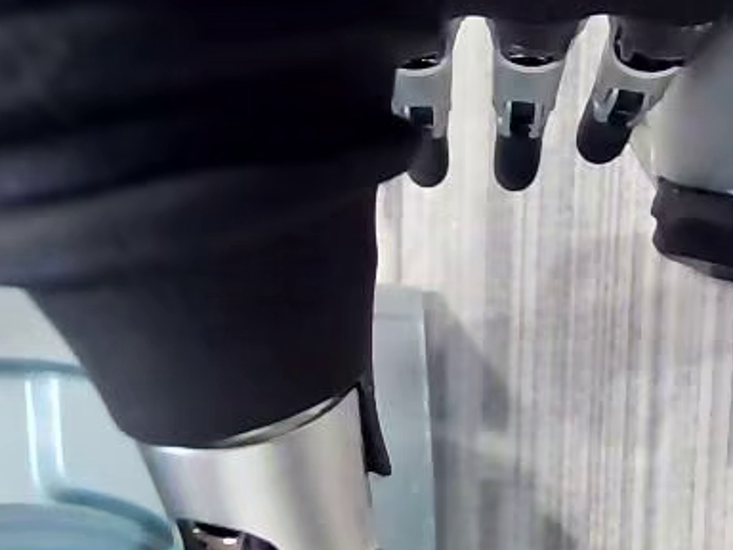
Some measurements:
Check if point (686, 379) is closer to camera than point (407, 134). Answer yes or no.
no
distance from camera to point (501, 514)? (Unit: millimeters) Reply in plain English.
Point (501, 514) is at a depth of 518 mm.
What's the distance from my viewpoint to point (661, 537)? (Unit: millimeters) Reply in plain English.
Measured from the camera, point (661, 537) is 444 mm away.
